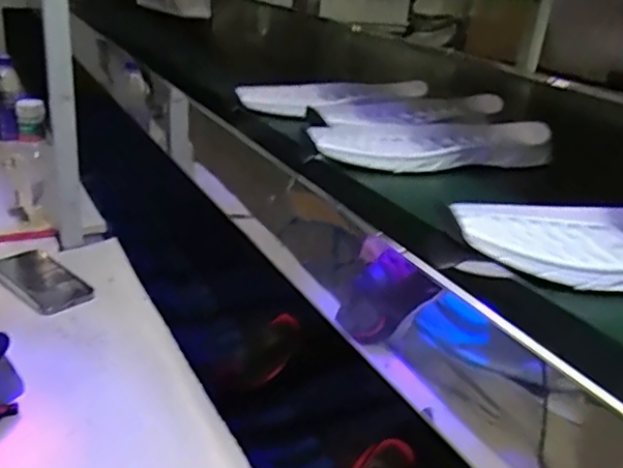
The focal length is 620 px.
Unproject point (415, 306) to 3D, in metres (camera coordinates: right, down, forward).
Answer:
(0.142, 0.100, 0.841)

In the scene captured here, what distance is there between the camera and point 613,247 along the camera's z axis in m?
0.402

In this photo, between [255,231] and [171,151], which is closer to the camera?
[171,151]

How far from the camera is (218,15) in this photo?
2.596 meters

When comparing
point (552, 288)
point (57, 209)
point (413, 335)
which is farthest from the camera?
point (57, 209)

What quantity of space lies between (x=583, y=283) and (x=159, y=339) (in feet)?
1.836

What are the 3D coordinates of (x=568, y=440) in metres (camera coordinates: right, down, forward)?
(0.424, 0.340, 1.015)

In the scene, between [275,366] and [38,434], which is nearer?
[38,434]

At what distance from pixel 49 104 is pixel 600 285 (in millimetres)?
874

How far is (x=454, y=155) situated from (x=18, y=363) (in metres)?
0.528

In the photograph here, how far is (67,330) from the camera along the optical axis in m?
0.804

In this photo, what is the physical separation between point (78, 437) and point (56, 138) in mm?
553

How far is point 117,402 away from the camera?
2.219 feet

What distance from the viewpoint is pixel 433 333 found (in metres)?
0.923

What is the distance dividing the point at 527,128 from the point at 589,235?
0.739ft

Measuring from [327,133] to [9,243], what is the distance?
25.44 inches

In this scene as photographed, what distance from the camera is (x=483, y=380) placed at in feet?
2.932

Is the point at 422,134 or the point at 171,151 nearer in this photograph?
the point at 422,134

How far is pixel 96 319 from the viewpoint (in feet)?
2.730

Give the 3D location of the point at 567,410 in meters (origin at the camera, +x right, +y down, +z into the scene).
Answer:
(0.428, 0.295, 1.029)

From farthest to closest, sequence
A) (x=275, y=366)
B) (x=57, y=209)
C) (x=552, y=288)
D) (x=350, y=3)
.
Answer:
(x=350, y=3), (x=57, y=209), (x=275, y=366), (x=552, y=288)

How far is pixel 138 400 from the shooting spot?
68.1cm

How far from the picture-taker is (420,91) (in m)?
0.756
